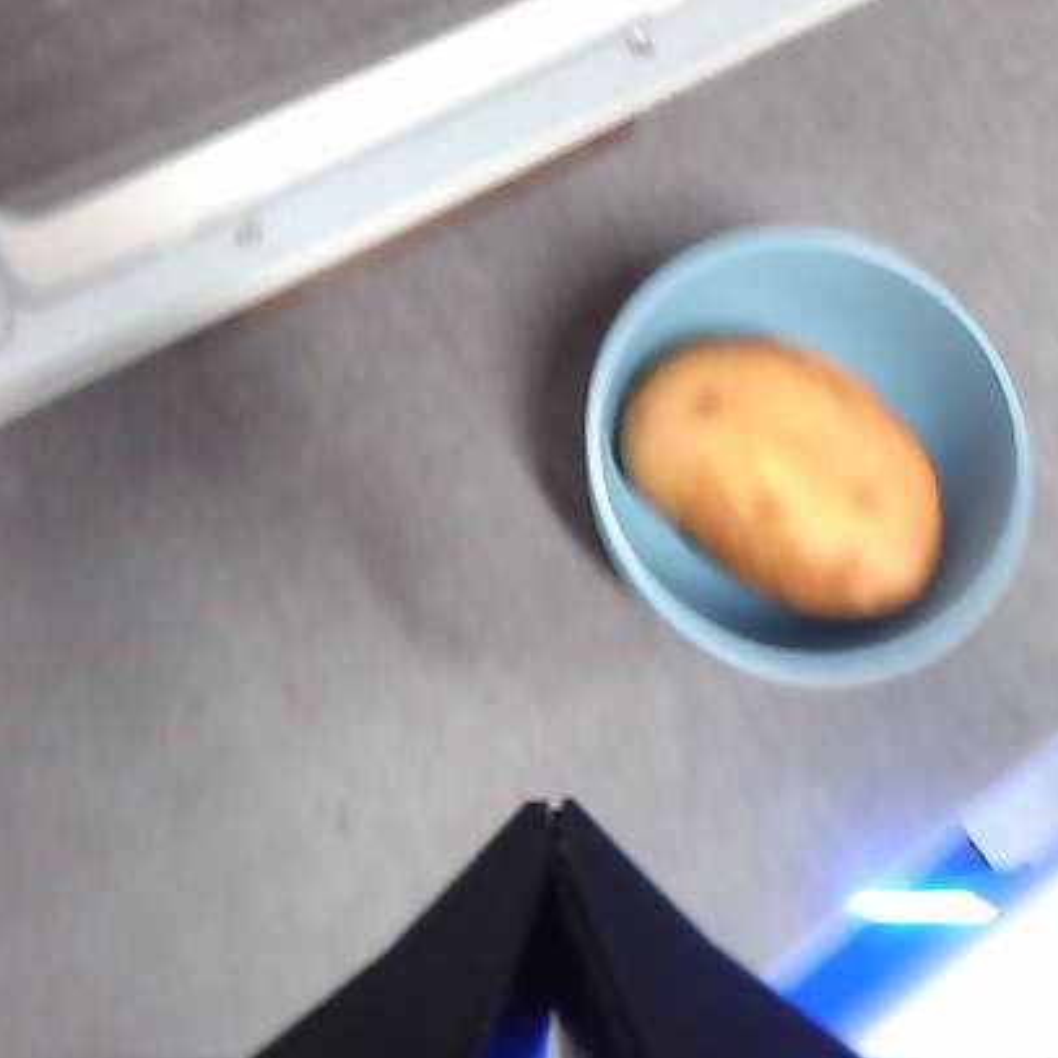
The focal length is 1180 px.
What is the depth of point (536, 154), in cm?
31.6
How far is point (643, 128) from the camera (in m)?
0.374
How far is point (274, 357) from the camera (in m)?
0.341
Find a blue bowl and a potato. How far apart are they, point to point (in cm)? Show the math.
Blue bowl: at (833, 295), depth ≈ 33.1 cm
Potato: at (770, 456), depth ≈ 30.1 cm
Difference in the image plane ≈ 5.4 cm
Depth difference = 33.1 - 30.1 = 3.0 cm
Straight-line distance = sqrt(difference in the image plane^2 + depth difference^2) = sqrt(5.4^2 + 3.0^2) = 6.2 cm
